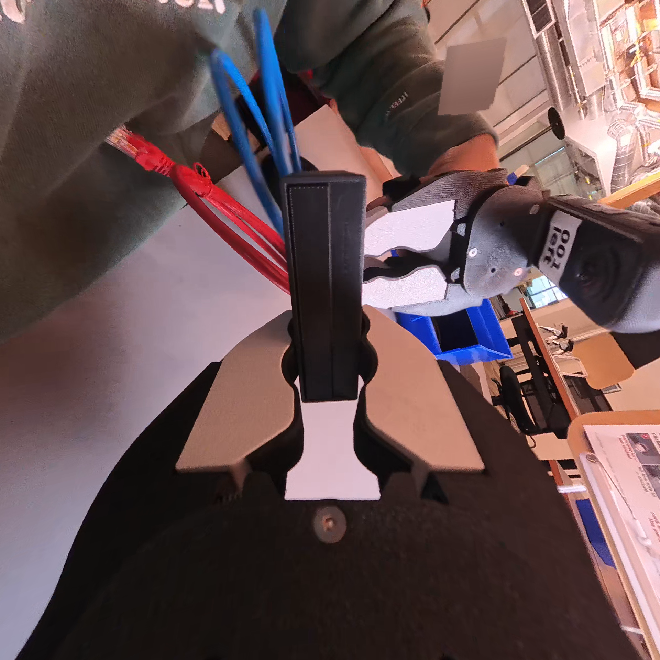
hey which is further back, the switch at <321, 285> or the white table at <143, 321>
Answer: white table
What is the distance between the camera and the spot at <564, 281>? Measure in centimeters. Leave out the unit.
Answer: 15.7
